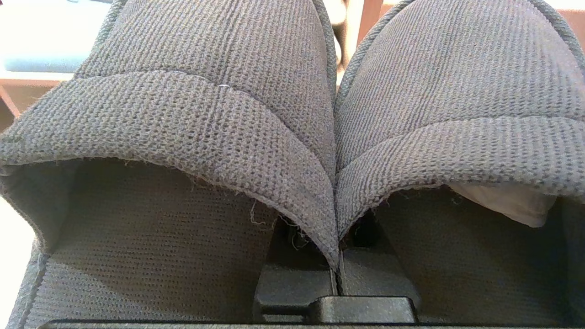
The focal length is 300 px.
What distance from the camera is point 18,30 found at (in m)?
0.606

